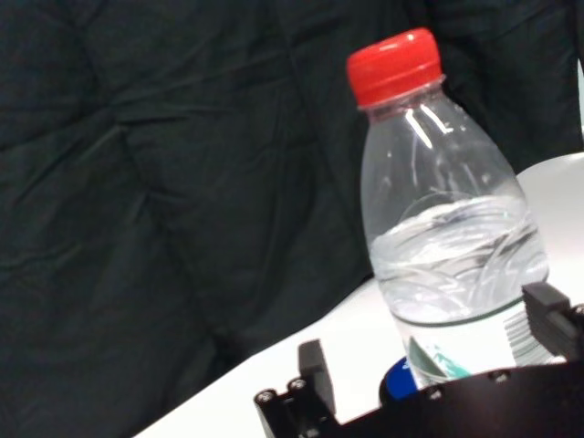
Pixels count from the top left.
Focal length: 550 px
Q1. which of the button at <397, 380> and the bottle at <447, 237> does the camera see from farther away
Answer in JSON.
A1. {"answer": "button"}

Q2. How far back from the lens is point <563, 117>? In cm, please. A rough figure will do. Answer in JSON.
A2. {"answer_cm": 73}

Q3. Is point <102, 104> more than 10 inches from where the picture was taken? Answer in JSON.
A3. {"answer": true}

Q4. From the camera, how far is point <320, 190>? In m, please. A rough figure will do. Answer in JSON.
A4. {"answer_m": 0.56}

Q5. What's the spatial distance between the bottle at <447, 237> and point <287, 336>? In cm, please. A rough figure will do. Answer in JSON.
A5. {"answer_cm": 38}

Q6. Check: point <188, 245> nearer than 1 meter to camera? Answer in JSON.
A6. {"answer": true}

